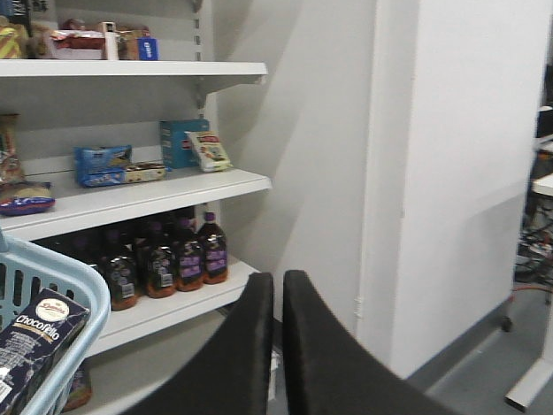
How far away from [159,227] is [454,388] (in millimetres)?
1016

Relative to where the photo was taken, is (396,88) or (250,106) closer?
(396,88)

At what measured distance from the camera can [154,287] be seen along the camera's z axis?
1.197m

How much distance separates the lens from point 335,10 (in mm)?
1196

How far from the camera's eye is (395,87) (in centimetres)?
112.4

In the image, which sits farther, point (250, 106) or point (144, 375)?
point (250, 106)

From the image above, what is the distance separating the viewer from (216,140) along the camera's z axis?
1407 millimetres

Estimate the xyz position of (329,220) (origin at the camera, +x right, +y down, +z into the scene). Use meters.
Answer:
(0.144, 0.036, 1.192)

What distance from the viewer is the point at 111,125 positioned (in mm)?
1304

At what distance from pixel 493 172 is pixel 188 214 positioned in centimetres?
93.7

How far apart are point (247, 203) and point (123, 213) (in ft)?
1.994

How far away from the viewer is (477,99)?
1.325 meters

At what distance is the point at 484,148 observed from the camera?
4.200 ft

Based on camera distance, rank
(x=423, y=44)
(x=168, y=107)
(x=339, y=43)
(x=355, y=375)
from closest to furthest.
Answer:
1. (x=355, y=375)
2. (x=423, y=44)
3. (x=339, y=43)
4. (x=168, y=107)

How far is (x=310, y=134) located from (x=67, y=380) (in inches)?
38.72

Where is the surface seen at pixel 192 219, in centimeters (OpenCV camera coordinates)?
(-25.4, 3.8, 132.2)

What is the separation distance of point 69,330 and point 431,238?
3.243 feet

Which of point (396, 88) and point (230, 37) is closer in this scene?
point (396, 88)

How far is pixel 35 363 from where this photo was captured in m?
0.314

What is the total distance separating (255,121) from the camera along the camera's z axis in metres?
1.474

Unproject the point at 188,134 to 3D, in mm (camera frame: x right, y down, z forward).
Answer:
(-278, -228, 1369)

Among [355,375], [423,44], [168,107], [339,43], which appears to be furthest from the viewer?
[168,107]

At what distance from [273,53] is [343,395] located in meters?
1.399
